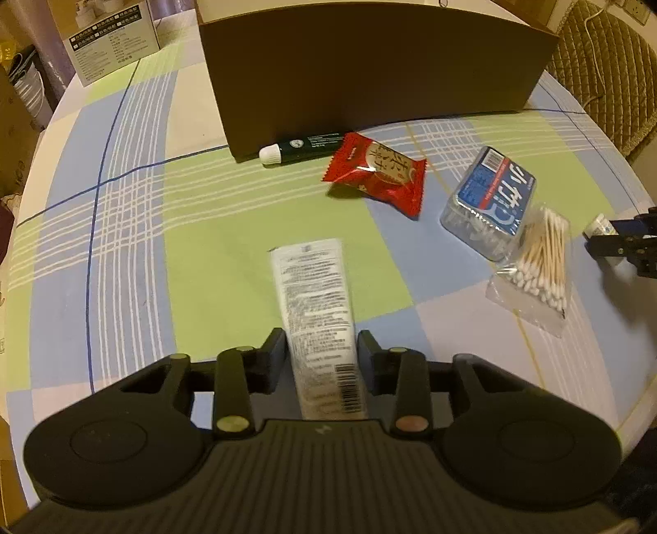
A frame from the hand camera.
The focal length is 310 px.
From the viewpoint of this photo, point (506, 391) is 2.9 in away.
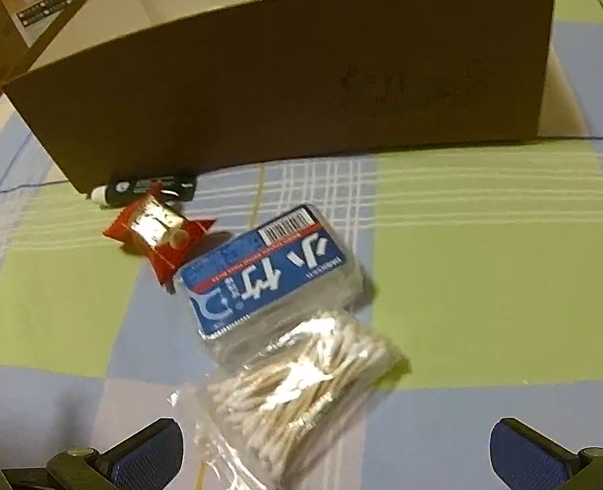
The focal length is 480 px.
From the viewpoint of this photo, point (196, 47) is 10.0 in away.
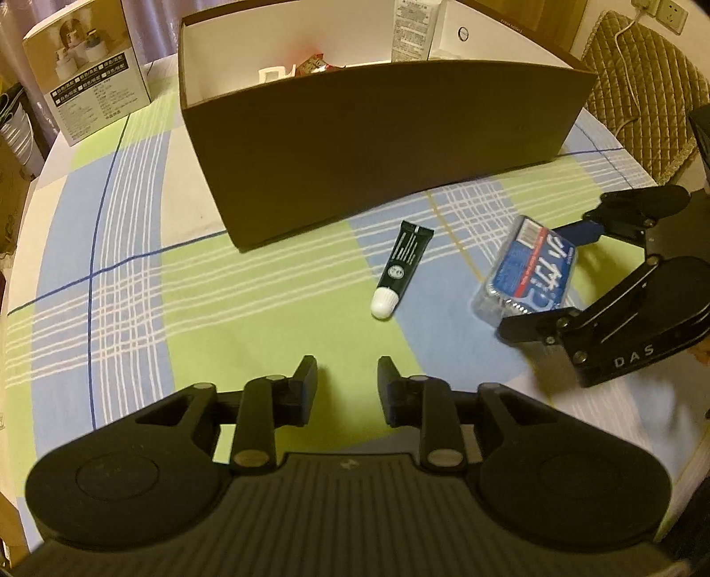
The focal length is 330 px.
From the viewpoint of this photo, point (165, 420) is 3.1 in away.
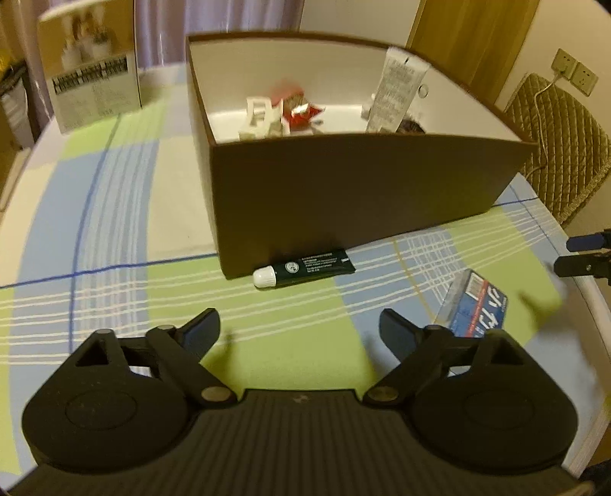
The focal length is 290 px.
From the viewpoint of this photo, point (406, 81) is 9.0 in away.
